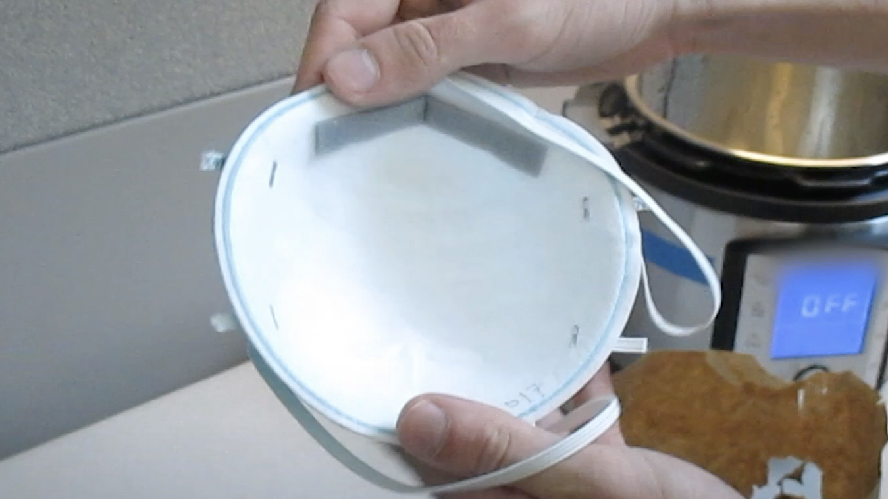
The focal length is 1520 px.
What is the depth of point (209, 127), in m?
0.961
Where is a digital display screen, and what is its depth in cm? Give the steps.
Location: (823, 309)
Endpoints: (770, 353), (875, 266)
Size in pixels = √((875 - 770)² + (353 - 266)²) = 136 px
Actual size ≈ 9.3 cm
Distance from the camera = focal length · actual size / size in pixels = 1520 · 9.3 / 136 = 103.9 cm
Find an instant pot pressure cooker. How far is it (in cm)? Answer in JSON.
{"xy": [781, 204], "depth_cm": 97.6}
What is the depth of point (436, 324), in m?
0.786
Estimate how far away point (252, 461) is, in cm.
101.0
